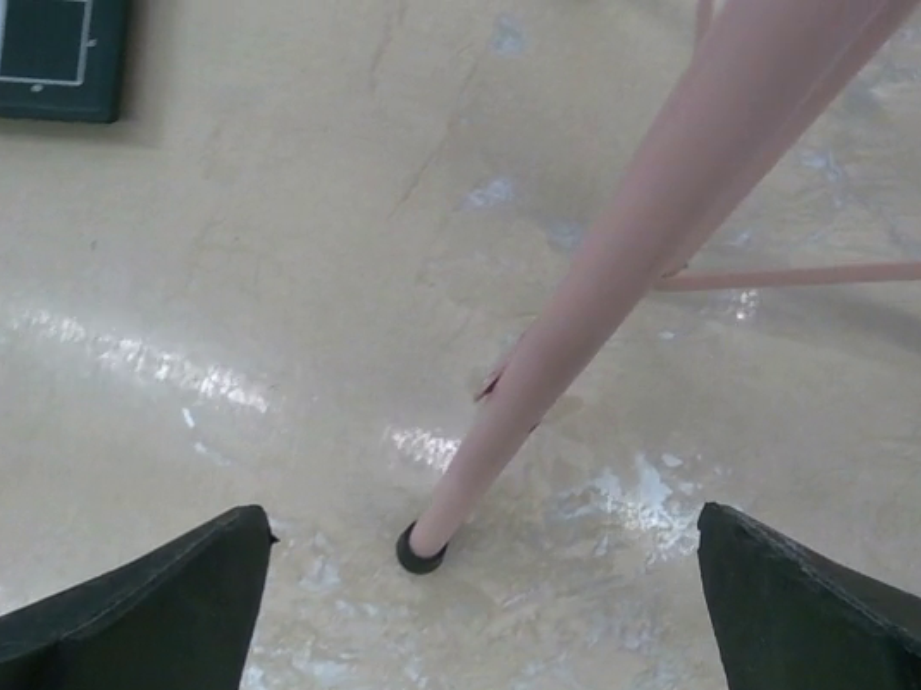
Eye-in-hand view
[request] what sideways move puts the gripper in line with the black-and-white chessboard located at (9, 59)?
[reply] Around 7.8 inches to the left.
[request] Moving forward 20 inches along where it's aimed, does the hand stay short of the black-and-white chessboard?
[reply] No.
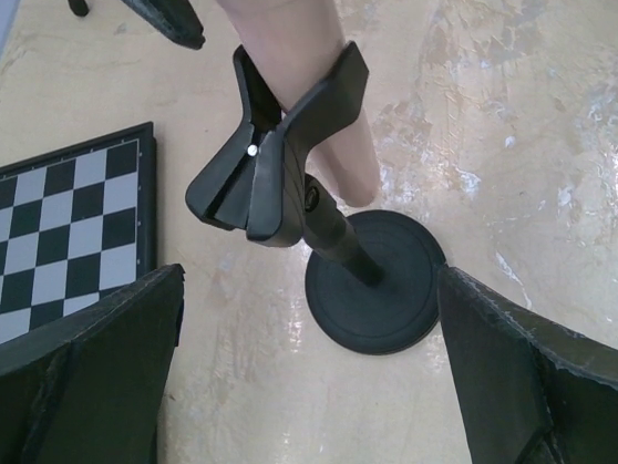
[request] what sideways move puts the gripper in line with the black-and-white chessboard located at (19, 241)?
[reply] Around 11.6 inches to the left.
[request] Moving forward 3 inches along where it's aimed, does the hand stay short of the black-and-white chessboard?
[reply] Yes.
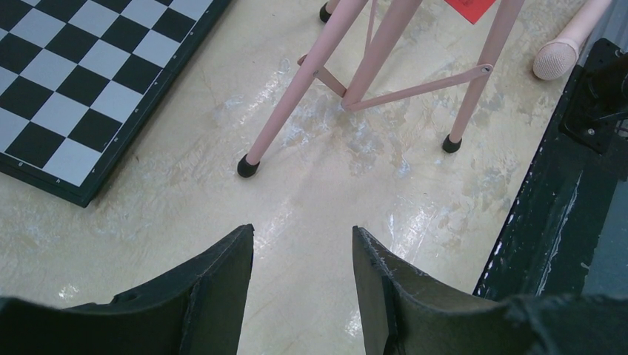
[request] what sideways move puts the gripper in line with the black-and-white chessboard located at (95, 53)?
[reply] Around 8.7 inches to the left.
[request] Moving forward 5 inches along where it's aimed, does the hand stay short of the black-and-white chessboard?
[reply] Yes.
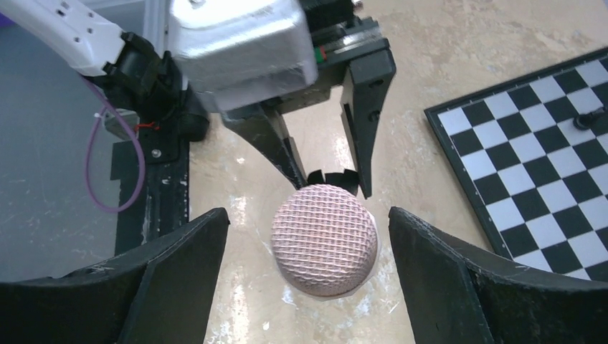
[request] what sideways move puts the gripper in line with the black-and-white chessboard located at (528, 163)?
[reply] Around 11.8 inches to the right.
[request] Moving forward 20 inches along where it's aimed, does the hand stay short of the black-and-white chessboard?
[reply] No.
